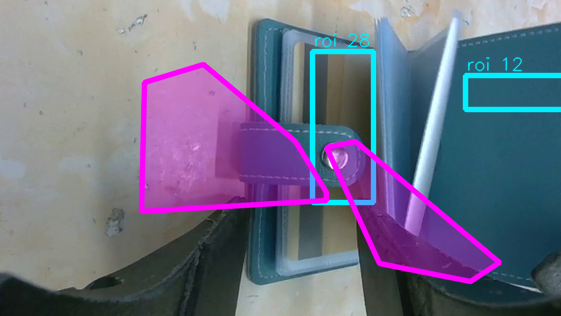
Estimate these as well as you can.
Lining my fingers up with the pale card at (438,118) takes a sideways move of 6 cm to the right.
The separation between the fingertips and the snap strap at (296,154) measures 2 cm.
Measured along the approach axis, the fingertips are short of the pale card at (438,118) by 4 cm.
